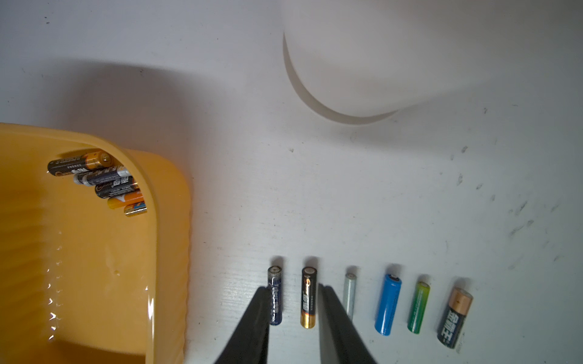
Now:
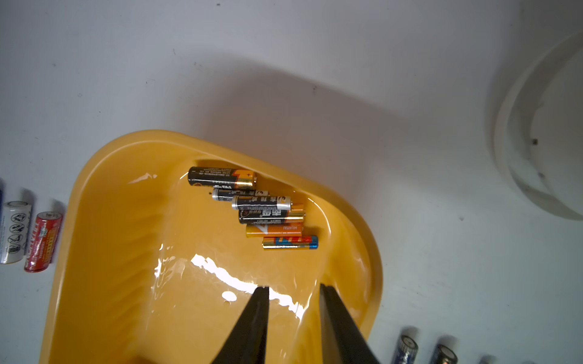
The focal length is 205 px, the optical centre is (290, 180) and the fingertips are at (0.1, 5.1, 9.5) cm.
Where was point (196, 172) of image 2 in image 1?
[53, 163]
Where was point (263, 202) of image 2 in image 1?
[107, 173]
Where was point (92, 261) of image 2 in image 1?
out of view
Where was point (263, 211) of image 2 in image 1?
[113, 182]
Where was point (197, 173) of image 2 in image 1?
[55, 164]
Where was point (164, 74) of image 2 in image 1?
[19, 90]
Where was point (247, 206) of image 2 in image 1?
[96, 180]
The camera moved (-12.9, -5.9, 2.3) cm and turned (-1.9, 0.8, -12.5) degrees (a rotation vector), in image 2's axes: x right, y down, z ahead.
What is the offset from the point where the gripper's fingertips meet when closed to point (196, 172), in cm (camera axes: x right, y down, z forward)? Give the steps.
Same point in image 1: (53, 163)
Lens distortion: small
Without the rotation = (53, 163) rotated by (1.9, -0.8, 12.5) degrees = (55, 103)
Parallax in x = 55 − 196 = -141 px
Pixels from centre = 55 − 290 = -235 px
Depth = (focal length × move right − pixels from centre × move ahead) / parallax = (205 × (-12.9) − (-235) × 2.3) / (-141) = (-2644.5 − (-540.5)) / (-141) = -2104 / (-141) = 14.9 cm
Right of the camera = (x − centre x) × depth / focal length = (196 − 290) × 14.9 / 205 = -6.8 cm
Down from the camera = (y − centre y) × depth / focal length = (172 − 180) × 14.9 / 205 = -0.6 cm
From the fingertips = (right, down, depth) − fingertips = (-6.8, -0.6, 14.9) − (0.1, 5.1, 9.5) = (-6.9, -5.7, 5.4) cm
Between the fingers? no
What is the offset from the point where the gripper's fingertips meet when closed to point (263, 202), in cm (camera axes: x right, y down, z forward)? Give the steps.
Same point in image 1: (107, 173)
Lens distortion: small
Without the rotation = (107, 173) rotated by (1.9, -0.8, 12.5) degrees = (108, 126)
Parallax in x = 108 − 263 = -155 px
Pixels from centre = 108 − 290 = -182 px
Depth = (focal length × move right − pixels from centre × move ahead) / parallax = (205 × (-12.9) − (-182) × 2.3) / (-155) = (-2644.5 − (-418.6)) / (-155) = -2225.9 / (-155) = 14.4 cm
Right of the camera = (x − centre x) × depth / focal length = (263 − 290) × 14.4 / 205 = -1.9 cm
Down from the camera = (y − centre y) × depth / focal length = (202 − 180) × 14.4 / 205 = 1.5 cm
From the fingertips = (right, down, depth) − fingertips = (-1.9, 1.5, 14.4) − (0.1, 5.1, 9.5) = (-2.0, -3.6, 4.9) cm
Between the fingers? no
